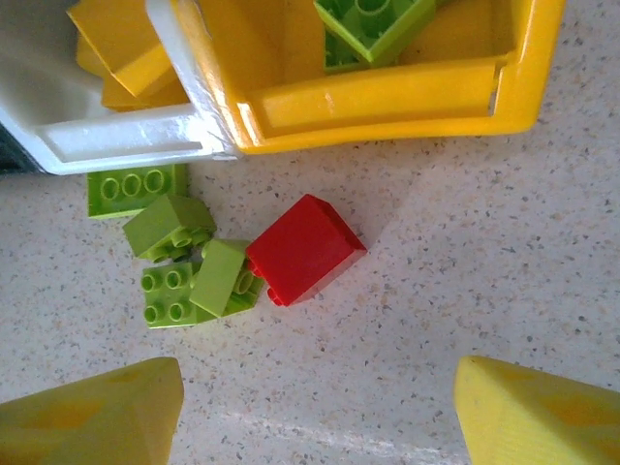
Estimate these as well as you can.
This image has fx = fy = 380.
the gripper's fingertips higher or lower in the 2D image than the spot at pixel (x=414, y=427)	higher
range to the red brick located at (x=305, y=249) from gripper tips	0.071 m
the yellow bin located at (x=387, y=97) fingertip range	0.102 m
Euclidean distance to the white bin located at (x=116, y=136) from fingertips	0.156 m
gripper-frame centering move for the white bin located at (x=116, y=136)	0.096 m to the left, then 0.035 m up
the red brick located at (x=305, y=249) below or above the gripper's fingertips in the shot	above
